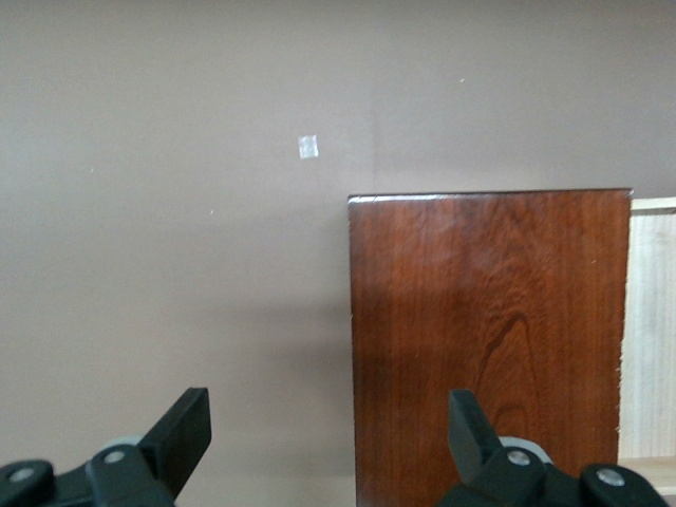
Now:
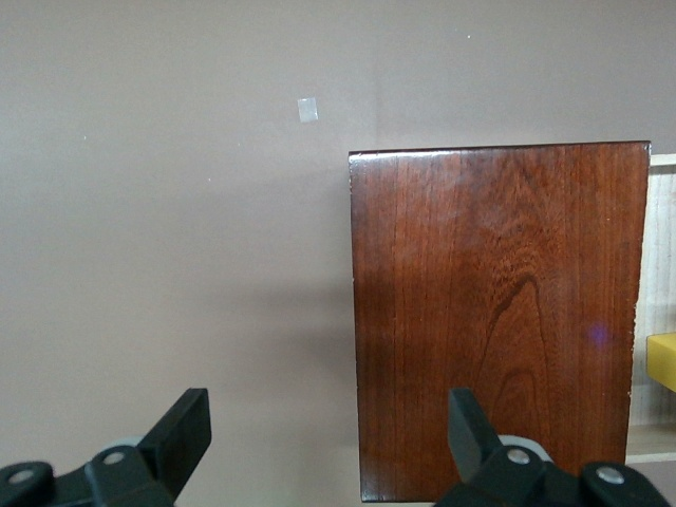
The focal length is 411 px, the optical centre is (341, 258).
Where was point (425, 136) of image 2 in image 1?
[420, 173]
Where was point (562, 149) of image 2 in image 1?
[549, 195]
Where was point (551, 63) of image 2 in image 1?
[540, 107]
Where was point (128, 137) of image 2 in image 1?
[134, 170]
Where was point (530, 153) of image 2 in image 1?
[520, 198]
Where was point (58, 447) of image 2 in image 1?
hidden
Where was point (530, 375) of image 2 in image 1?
[522, 410]
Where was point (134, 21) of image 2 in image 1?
[144, 62]
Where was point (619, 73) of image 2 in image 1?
[603, 117]
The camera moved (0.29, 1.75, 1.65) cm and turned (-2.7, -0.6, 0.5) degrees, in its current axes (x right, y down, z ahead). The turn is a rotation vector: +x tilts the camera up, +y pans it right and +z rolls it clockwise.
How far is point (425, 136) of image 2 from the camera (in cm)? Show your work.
Same point in image 1: (420, 173)
Lens distortion: small
Corrected for the turn = (420, 173) rotated by (2.7, 0.6, -0.5) degrees = (425, 152)
Disparity in y = 152 - 136 = 16 px
Pixels from centre = 152 - 258 = -106 px
Depth = (focal length × move down - pixels from centre × move ahead) / disparity = (411 × 1.75 - (-106) × 1.65) / 16 = (719.25 - (-174.9)) / 16 = 894.15 / 16 = 55.9 cm
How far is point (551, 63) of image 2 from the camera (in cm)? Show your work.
Same point in image 1: (540, 107)
Lens distortion: small
Corrected for the turn = (540, 107) rotated by (2.7, 0.6, -0.5) degrees = (548, 82)
Disparity in y = 82 - 63 = 19 px
Pixels from centre = 82 - 258 = -176 px
Depth = (focal length × move down - pixels from centre × move ahead) / disparity = (411 × 1.75 - (-176) × 1.65) / 19 = (719.25 - (-290.4)) / 19 = 1009.65 / 19 = 53.1 cm
